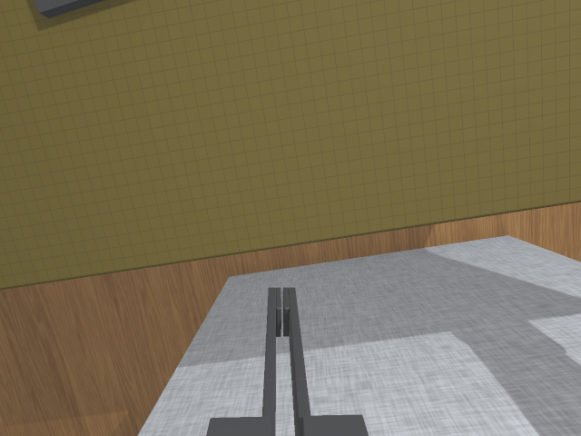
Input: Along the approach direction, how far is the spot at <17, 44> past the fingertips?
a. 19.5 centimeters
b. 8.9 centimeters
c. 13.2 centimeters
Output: c.
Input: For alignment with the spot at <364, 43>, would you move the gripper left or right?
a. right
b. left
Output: a.
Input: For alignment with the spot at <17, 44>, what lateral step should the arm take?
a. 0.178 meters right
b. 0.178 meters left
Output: b.
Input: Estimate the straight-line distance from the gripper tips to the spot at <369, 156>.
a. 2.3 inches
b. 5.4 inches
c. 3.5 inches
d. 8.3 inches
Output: b.
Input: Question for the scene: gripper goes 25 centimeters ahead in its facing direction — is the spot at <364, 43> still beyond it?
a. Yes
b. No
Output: b.
